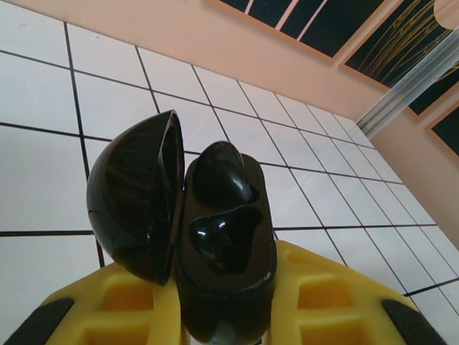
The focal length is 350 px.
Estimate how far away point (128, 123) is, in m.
0.378
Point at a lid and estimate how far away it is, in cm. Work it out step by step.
Pixel: (137, 175)
Edges: (87, 185), (176, 198)
Span in the image = √((176 - 87)² + (198 - 185)²) = 90 px
True span ≈ 2.0 cm
Depth = focal length × true span / span in the image = 350 × 2.0 / 90 = 7.8 cm
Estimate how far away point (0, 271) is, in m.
0.212
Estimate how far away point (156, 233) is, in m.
0.068
